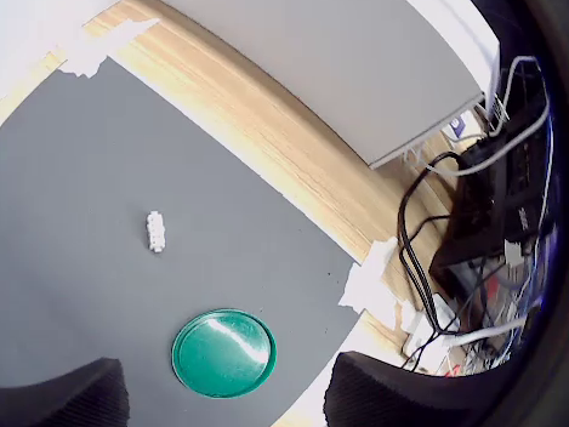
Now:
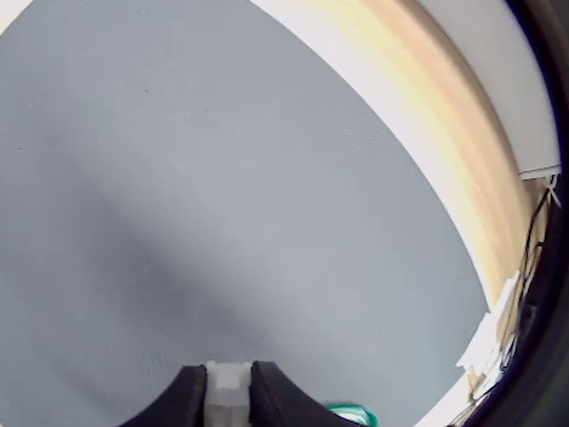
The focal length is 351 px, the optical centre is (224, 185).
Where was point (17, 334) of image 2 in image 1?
[38, 276]
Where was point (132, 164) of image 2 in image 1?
[108, 177]
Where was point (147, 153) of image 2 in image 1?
[114, 172]
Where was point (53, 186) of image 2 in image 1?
[69, 188]
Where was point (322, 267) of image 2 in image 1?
[197, 221]
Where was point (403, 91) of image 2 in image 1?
[240, 134]
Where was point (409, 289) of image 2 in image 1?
[254, 236]
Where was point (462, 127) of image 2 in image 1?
[288, 147]
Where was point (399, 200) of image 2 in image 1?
[237, 189]
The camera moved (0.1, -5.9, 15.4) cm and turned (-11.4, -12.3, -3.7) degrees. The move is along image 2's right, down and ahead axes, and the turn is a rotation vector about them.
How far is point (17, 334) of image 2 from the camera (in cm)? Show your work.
In image 1: (38, 276)
Lens distortion: too large to triangulate
Depth by eye ≈ 12.1 cm
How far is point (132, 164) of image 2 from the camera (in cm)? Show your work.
In image 1: (108, 177)
Lens distortion: too large to triangulate
Depth by eye ≈ 12.8 cm
